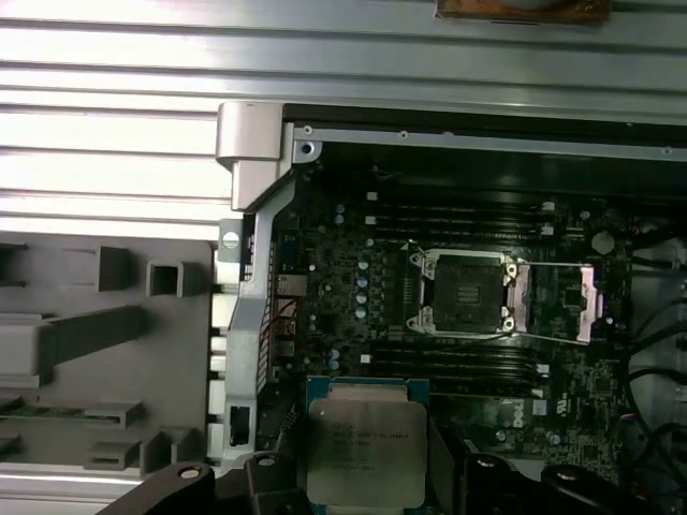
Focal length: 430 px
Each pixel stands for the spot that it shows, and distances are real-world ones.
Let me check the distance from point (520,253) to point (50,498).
approx. 47.9 cm
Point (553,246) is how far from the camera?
approx. 36.9 cm
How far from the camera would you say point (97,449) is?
approx. 36.5 cm
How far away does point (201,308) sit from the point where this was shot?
approx. 38.3 cm
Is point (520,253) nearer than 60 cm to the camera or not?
yes
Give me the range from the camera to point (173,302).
approx. 38.3 cm
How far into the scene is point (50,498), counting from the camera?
approx. 38.7 cm
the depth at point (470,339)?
approx. 36.7 cm
